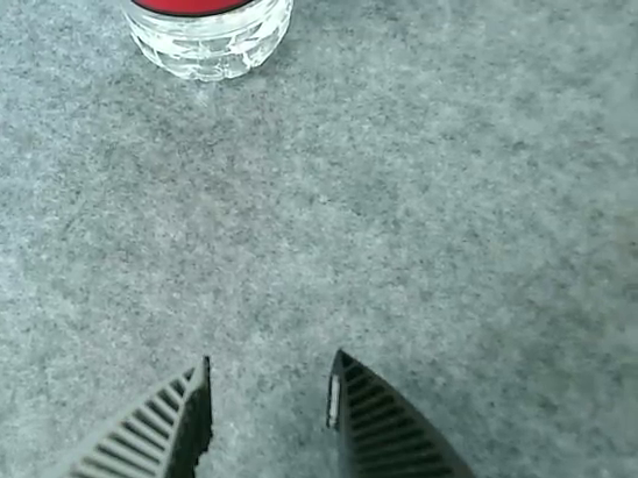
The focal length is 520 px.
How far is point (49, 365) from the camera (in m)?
0.16
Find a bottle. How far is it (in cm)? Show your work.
Position in the image: (199, 40)
Opposite edges: (134, 40), (281, 40)
Size in the image = 281 - 134 = 147 px
Physical size ~ 5.0 cm
Depth = focal length * physical size / size in the image = 520 * 5.0 / 147 = 17.7 cm
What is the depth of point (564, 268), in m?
0.16
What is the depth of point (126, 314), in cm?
16.3
